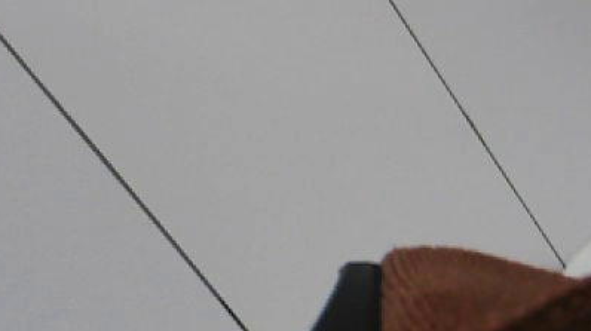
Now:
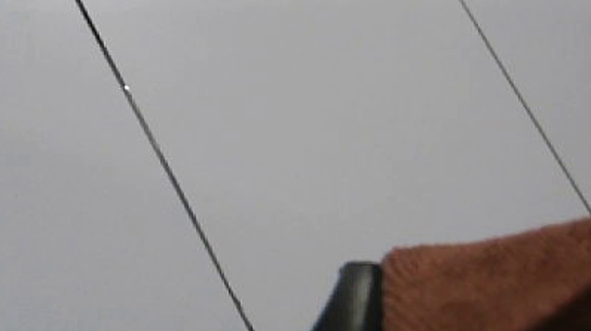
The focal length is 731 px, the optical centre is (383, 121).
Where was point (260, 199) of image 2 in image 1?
[84, 39]
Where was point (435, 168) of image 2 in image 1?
out of view
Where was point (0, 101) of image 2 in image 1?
out of view
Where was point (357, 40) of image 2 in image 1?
out of view
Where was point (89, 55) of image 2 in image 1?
out of view
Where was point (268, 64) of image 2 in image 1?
out of view
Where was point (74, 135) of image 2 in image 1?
out of view
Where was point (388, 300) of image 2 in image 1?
on the gripper
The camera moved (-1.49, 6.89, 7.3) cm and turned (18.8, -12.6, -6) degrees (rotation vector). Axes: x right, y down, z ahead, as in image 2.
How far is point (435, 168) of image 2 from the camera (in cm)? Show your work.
Match in image 1: out of view, so can't triangulate
Depth ≈ 71.1 cm
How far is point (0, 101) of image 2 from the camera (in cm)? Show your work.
Match in image 1: out of view, so can't triangulate
Depth ≈ 63.9 cm
